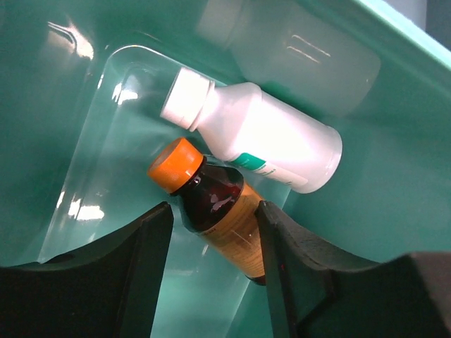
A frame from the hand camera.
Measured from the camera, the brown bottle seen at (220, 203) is 144 millimeters away.
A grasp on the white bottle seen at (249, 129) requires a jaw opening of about 40 millimeters.
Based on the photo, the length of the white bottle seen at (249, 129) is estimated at 99 millimeters.
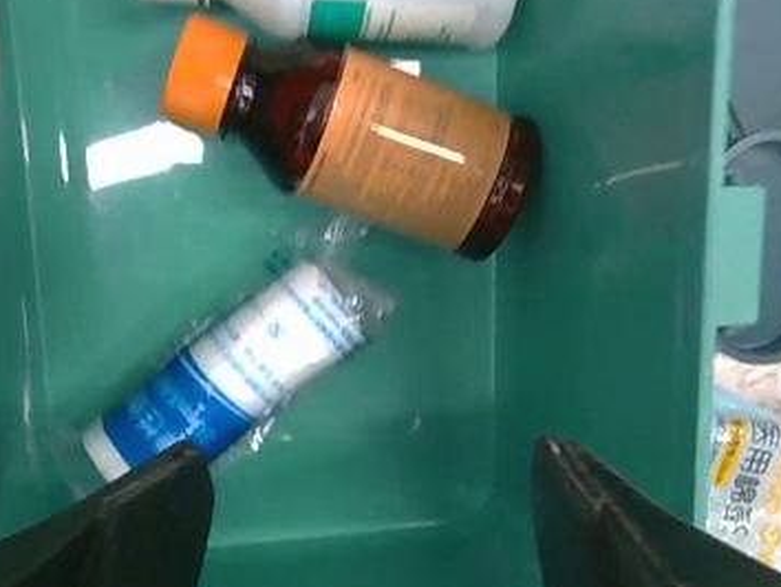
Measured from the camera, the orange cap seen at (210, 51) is 218 millimeters away.
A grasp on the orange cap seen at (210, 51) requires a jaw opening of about 15 millimeters.
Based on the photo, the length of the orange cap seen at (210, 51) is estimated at 27 millimeters.
